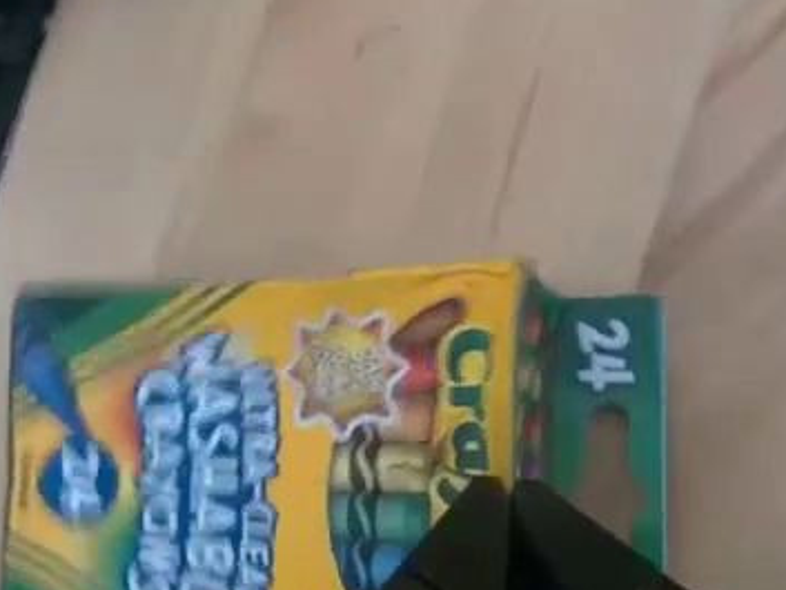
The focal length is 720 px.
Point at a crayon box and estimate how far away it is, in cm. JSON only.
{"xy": [279, 455], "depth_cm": 11.8}
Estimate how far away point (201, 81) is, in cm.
15.4
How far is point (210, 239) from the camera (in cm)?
15.1
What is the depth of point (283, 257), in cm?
14.6
